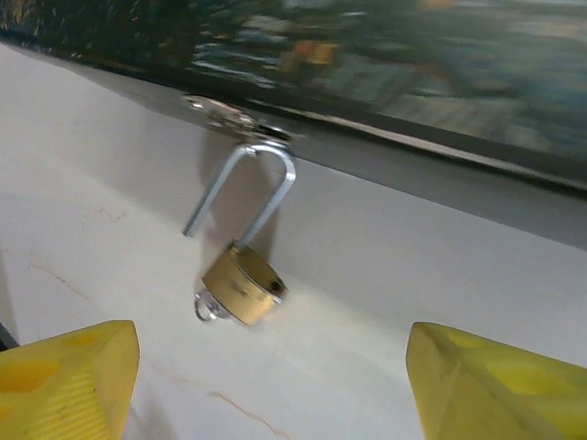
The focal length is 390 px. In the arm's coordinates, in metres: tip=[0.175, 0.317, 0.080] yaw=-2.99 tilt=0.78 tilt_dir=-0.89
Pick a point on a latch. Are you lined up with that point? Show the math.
Latch: at (232, 117)
Where the gripper would land if lowered vertically: (350, 316)
Gap right in the picture ≈ -0.010 m
Gap up in the picture ≈ 0.056 m
Picture right, in the arm's axes = (cos(yaw), sin(yaw)) = (cos(-2.99), sin(-2.99)) = (-0.989, -0.151)
Picture up, in the arm's axes = (-sin(yaw), cos(yaw)) = (0.151, -0.989)
Move = gap right × picture right + gap up × picture up = -0.010 × (-0.989, -0.151) + 0.056 × (0.151, -0.989) = (0.018, -0.054) m
New position = tip + move = (0.175, 0.317) + (0.018, -0.054) = (0.193, 0.263) m
Length of the move = √(0.018² + (-0.054)²) = 0.057 m
Lined up (within 0.02 m)? 0.057 ≥ 0.02, so no
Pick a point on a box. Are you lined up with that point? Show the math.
Box: at (399, 45)
Where the gripper would land if lowered vertically: (350, 316)
Gap right in the picture ≈ 0.034 m
Gap up in the picture ≈ 0.059 m
Picture right, in the arm's axes = (cos(yaw), sin(yaw)) = (cos(-2.99), sin(-2.99)) = (-0.989, -0.151)
Picture up, in the arm's axes = (-sin(yaw), cos(yaw)) = (0.151, -0.989)
Move = gap right × picture right + gap up × picture up = 0.034 × (-0.989, -0.151) + 0.059 × (0.151, -0.989) = (-0.025, -0.063) m
New position = tip + move = (0.175, 0.317) + (-0.025, -0.063) = (0.150, 0.254) m
Length of the move = √((-0.025)² + (-0.063)²) = 0.068 m
Lined up (within 0.02 m)? 0.068 ≥ 0.02, so no
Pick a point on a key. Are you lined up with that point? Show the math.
Key: at (207, 307)
Where the gripper would land if lowered vertically: (350, 316)
Gap right in the picture ≈ -0.070 m
Gap up in the picture ≈ 0.001 m
Picture right, in the arm's axes = (cos(yaw), sin(yaw)) = (cos(-2.99), sin(-2.99)) = (-0.989, -0.151)
Picture up, in the arm's axes = (-sin(yaw), cos(yaw)) = (0.151, -0.989)
Move = gap right × picture right + gap up × picture up = -0.070 × (-0.989, -0.151) + 0.001 × (0.151, -0.989) = (0.069, 0.010) m
New position = tip + move = (0.175, 0.317) + (0.069, 0.010) = (0.244, 0.327) m
Length of the move = √(0.069² + 0.010²) = 0.070 m
Lined up (within 0.02 m)? 0.070 ≥ 0.02, so no
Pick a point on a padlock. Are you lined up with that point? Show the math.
Padlock: at (242, 283)
Where the gripper would land if lowered vertically: (350, 316)
Gap right in the picture ≈ -0.039 m
Gap up in the picture ≈ 0.012 m
Picture right, in the arm's axes = (cos(yaw), sin(yaw)) = (cos(-2.99), sin(-2.99)) = (-0.989, -0.151)
Picture up, in the arm's axes = (-sin(yaw), cos(yaw)) = (0.151, -0.989)
Move = gap right × picture right + gap up × picture up = -0.039 × (-0.989, -0.151) + 0.012 × (0.151, -0.989) = (0.040, -0.006) m
New position = tip + move = (0.175, 0.317) + (0.040, -0.006) = (0.215, 0.311) m
Length of the move = √(0.040² + (-0.006)²) = 0.040 m
Lined up (within 0.02 m)? 0.040 ≥ 0.02, so no
